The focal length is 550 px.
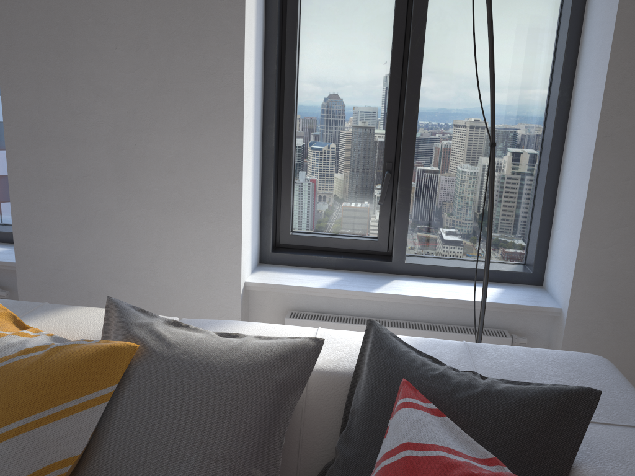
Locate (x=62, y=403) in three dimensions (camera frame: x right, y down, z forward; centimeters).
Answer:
(-53, 35, 116)

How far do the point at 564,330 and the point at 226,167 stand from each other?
1480 millimetres

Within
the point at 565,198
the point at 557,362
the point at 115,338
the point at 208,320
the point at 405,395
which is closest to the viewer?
the point at 405,395

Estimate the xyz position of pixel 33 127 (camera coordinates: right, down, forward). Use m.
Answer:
(-1.15, -0.45, 2.23)

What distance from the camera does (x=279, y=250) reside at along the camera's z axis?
103 inches

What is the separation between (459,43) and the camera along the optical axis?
7.86ft

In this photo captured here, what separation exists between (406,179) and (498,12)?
2.64ft

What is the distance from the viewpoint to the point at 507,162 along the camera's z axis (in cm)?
249

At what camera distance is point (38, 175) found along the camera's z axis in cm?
227

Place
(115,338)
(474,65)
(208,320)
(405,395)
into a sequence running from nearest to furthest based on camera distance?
(405,395) → (115,338) → (208,320) → (474,65)

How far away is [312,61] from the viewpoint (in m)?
2.49

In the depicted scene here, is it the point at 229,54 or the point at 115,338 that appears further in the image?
the point at 229,54

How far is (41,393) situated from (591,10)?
2.25 meters

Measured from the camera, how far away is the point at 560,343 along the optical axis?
2.19 metres

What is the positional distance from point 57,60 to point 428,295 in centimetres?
175

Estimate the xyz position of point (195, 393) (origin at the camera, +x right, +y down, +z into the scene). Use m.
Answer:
(-0.26, 0.33, 1.16)

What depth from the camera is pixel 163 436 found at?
1135mm

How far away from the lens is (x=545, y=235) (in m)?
2.42

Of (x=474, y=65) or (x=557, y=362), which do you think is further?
(x=474, y=65)

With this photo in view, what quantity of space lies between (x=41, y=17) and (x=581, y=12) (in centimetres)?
212

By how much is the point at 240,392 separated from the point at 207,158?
121cm

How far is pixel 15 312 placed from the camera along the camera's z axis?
62.4 inches
